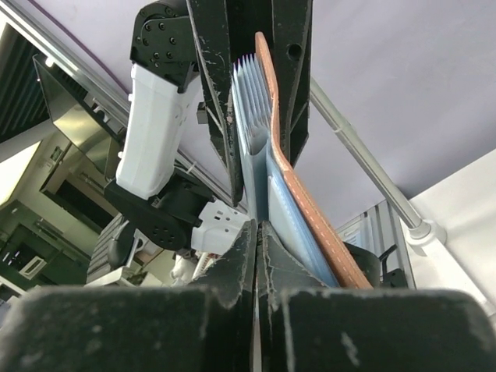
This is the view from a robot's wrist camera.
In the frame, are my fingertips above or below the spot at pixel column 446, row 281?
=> above
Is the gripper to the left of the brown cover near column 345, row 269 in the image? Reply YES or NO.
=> YES
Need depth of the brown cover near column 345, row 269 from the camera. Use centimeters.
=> 8.7 cm
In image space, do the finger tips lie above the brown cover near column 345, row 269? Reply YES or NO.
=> YES
